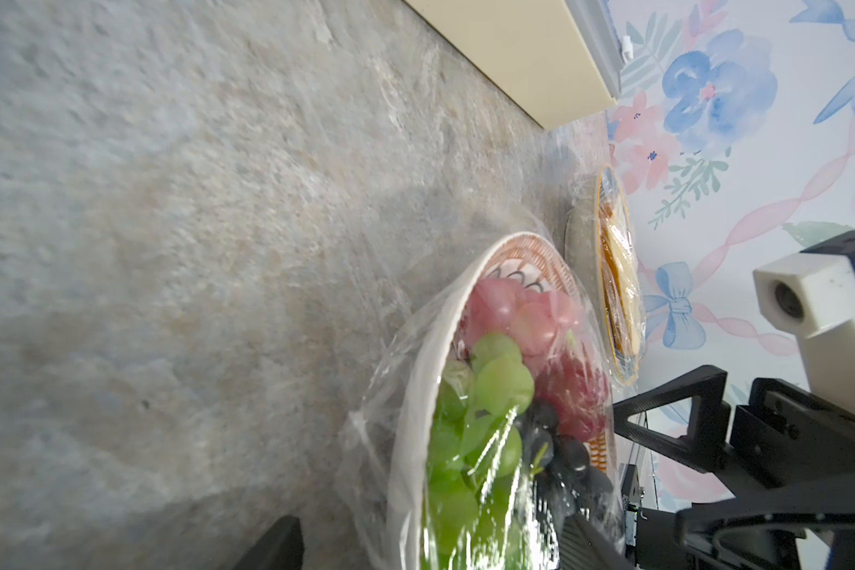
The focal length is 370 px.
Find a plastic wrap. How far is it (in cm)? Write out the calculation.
Location: (600, 240)
Edge pixels: (589, 184), (622, 383)
Size in pixels = √((622 - 589)² + (383 - 184)²) = 202 px
Physical size ≈ 16.5 cm
Depth = focal length × physical size / size in pixels = 370 × 16.5 / 202 = 30.2 cm
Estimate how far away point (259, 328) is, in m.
0.098
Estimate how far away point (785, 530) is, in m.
0.160
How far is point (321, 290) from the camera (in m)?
0.115
